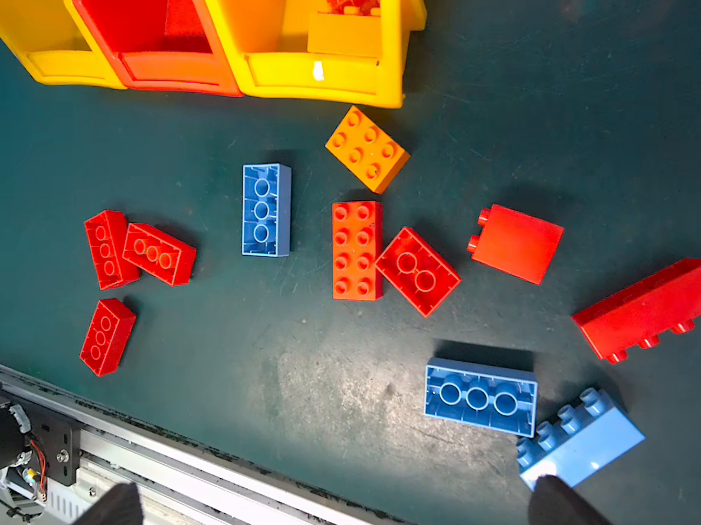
Which direction, left or right in the image, do you nudge the blue brick at x=592, y=434 to move it farther from the orange brick at x=363, y=147?
(A) right (B) left
Answer:
(A) right
Which arrow key, left or right, moves a cursor on this image from the orange brick at x=363, y=147 toward the blue brick at x=592, y=434?
(A) left (B) right
Answer:
(B) right
